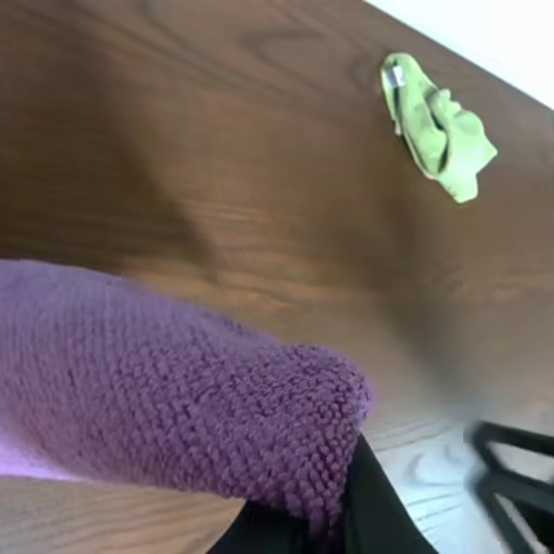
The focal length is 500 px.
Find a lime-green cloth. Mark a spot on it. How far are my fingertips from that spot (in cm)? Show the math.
Where the fingertips would meet: at (315, 454), depth: about 9.5 cm
Lime-green cloth: at (450, 146), depth: about 59.8 cm
Ahead = object depth - fingertip depth = 59.8 - 9.5 = 50.3 cm
Right of the fingertips: about 15.7 cm
Down from the fingertips: about -19.1 cm
Distance = sqrt(ahead^2 + right^2 + down^2) = sqrt(50.3^2 + 15.7^2 + (-19.1)^2) = 56.0 cm
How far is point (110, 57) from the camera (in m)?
0.371
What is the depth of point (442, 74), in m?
0.677
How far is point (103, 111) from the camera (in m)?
0.366
